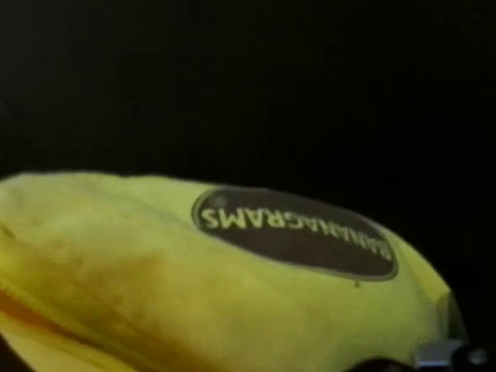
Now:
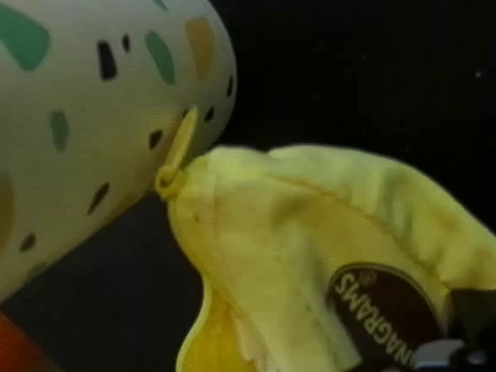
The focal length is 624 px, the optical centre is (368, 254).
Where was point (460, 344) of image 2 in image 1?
on the gripper
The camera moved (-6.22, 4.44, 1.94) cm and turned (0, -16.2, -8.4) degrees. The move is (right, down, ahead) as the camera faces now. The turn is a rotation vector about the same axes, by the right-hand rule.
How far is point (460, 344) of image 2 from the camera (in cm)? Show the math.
Match in image 1: it moves with the camera, so can't triangulate
Depth by eye ≈ 13.8 cm
